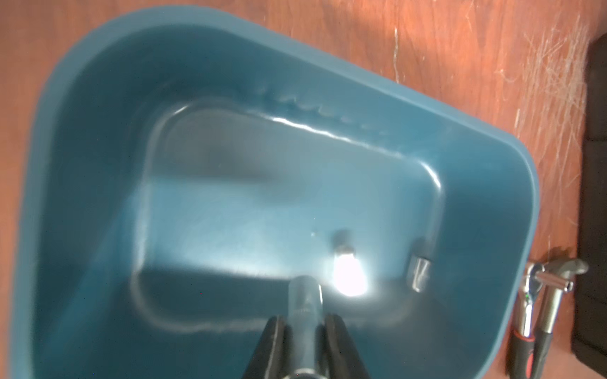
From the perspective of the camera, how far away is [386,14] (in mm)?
166

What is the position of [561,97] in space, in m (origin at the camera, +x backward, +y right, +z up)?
(-0.236, 0.264, 0.089)

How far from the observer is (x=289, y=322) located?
0.088 metres

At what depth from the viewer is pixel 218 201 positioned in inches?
5.91

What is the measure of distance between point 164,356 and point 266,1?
204 mm

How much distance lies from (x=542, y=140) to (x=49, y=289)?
0.378 meters

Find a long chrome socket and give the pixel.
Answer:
(304, 297)

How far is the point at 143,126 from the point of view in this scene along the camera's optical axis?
0.415 feet

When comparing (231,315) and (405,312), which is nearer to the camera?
(231,315)

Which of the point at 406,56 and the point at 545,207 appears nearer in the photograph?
the point at 406,56

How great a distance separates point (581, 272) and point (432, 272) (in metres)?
0.232

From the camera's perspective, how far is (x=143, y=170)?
0.439ft

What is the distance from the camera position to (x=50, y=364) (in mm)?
91

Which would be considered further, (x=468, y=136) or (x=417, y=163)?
(x=417, y=163)

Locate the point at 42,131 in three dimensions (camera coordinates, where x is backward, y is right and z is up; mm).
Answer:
(-72, -78, 17)

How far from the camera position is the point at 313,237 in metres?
0.174

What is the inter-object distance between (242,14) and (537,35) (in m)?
0.267

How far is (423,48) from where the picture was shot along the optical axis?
17.9 cm
